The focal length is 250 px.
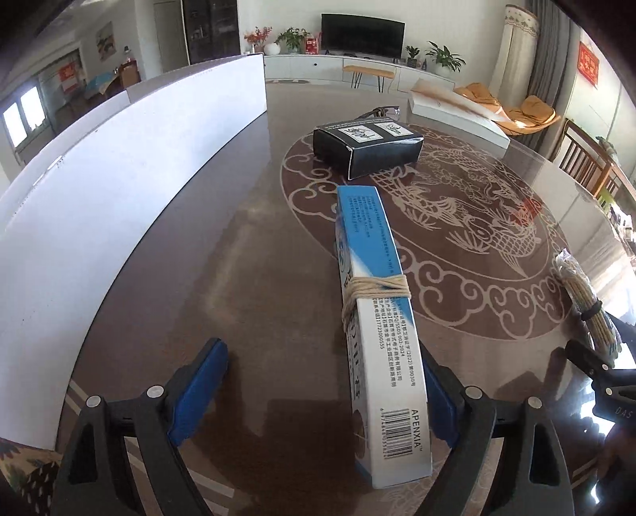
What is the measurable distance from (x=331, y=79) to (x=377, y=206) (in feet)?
9.513

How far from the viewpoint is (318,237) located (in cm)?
16.7

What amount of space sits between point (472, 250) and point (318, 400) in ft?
0.519

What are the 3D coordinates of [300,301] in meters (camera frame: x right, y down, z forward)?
(-0.006, 0.015, 0.140)

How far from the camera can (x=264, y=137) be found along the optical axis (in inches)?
10.22

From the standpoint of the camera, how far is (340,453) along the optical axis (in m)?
0.094

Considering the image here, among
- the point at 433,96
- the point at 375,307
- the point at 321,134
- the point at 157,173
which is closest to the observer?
the point at 375,307

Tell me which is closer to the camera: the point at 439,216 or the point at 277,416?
the point at 277,416

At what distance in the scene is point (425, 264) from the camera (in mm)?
155

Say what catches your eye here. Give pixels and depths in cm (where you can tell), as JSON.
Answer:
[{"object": "blue-and-white carton", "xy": [378, 317], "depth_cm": 8.8}, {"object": "white board", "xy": [119, 178], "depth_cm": 12.5}, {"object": "black box", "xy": [367, 146], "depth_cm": 18.3}, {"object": "glass-topped table", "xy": [223, 278]}]

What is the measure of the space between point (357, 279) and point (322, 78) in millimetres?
2969

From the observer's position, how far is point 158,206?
178 millimetres

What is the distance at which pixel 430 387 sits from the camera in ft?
0.257

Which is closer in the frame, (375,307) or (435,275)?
(375,307)

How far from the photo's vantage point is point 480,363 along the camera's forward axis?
0.379 ft

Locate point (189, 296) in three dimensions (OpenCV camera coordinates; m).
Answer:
(-0.077, 0.013, 0.141)

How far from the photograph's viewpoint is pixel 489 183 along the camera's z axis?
227 mm
